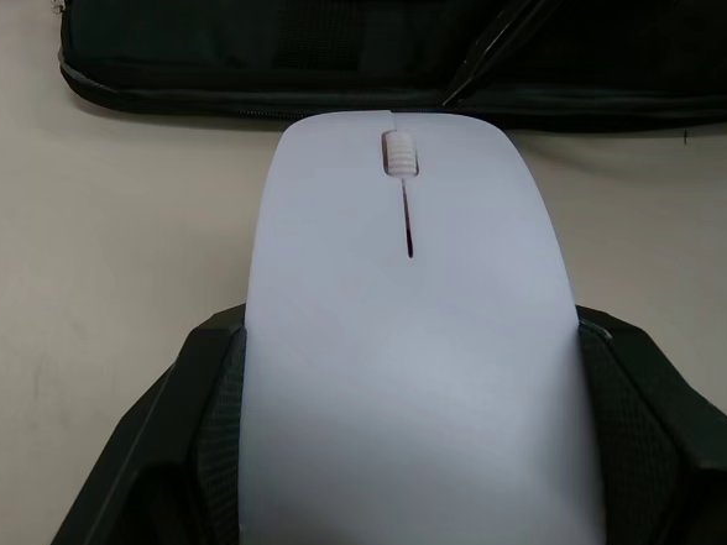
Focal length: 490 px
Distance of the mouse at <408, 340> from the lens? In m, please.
0.075 m
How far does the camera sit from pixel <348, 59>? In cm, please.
20.3 cm
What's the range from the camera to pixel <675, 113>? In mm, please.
203 mm
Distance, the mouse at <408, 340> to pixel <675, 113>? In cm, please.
19.4 cm
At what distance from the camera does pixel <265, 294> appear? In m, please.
0.080 m
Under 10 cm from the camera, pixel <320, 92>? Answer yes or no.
No
